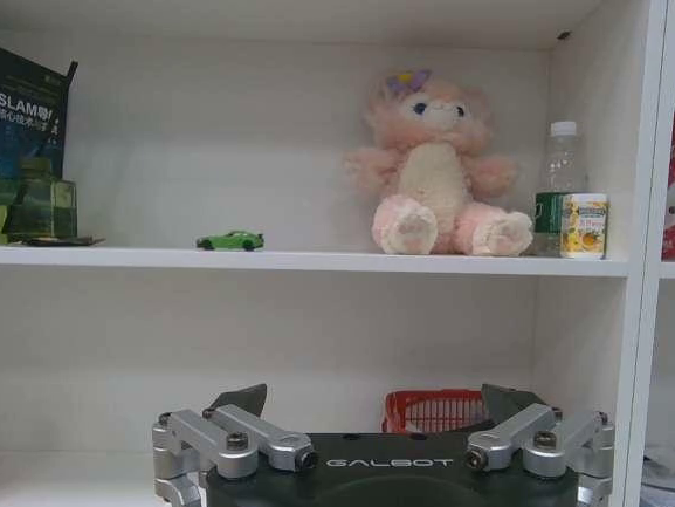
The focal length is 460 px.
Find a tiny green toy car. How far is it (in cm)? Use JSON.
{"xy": [229, 240], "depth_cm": 56.1}
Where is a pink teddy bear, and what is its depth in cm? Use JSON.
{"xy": [434, 164], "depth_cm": 62.2}
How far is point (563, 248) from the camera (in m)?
0.582
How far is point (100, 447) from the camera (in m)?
0.769
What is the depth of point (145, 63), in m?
0.711
